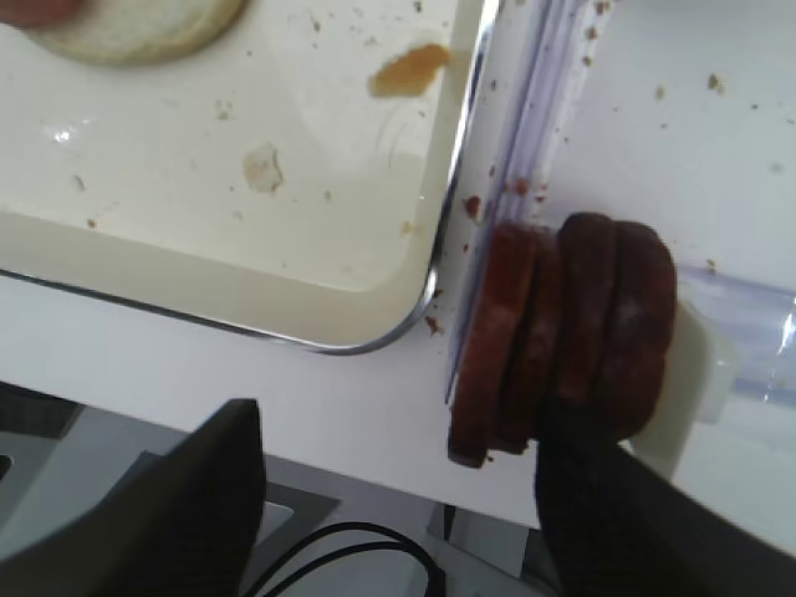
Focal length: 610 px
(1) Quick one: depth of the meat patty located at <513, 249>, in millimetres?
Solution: I'd say 130 mm.
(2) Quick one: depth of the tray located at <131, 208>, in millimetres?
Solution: I'd say 196 mm.
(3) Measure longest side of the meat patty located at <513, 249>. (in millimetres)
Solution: Approximately 54 mm.
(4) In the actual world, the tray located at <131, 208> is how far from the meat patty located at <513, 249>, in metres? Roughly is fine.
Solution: It's about 0.13 m.
